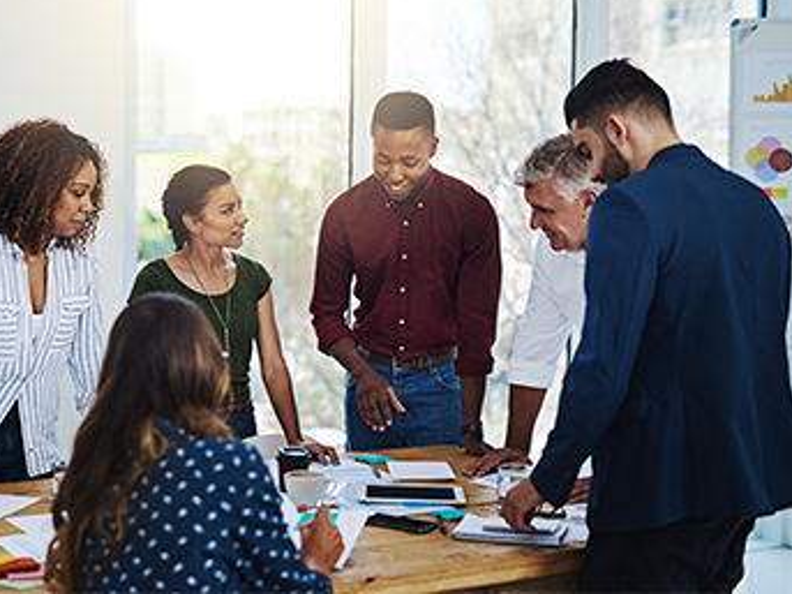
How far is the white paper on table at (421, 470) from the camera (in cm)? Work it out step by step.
Edge pixels: (387, 471), (453, 471)
Physical size ≈ 16.2 cm
Size in the image = 453 − 387 = 66 px
Focal length ≈ 980 px
Distance from the camera = focal length × physical size ÷ size in the image = 980 × 16.2 ÷ 66 = 240.5 cm
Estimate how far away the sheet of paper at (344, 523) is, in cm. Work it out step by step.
Edge pixels: (282, 497), (360, 535)
Physical size ≈ 17.1 cm
Size in the image = √((360 − 282)² + (535 − 497)²) = 87 px
Distance from the camera = focal length × physical size ÷ size in the image = 980 × 17.1 ÷ 87 = 192.6 cm
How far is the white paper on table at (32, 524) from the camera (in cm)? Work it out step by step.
Edge pixels: (6, 520), (51, 516)
Physical size ≈ 9.1 cm
Size in the image = √((51 − 6)² + (520 − 516)²) = 45 px
Distance from the camera = focal length × physical size ÷ size in the image = 980 × 9.1 ÷ 45 = 198.2 cm
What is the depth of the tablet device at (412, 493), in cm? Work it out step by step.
Edge pixels: (359, 492), (464, 495)
Physical size ≈ 23.4 cm
Size in the image = √((464 − 359)² + (495 − 492)²) = 105 px
Distance from the camera = focal length × physical size ÷ size in the image = 980 × 23.4 ÷ 105 = 218.4 cm
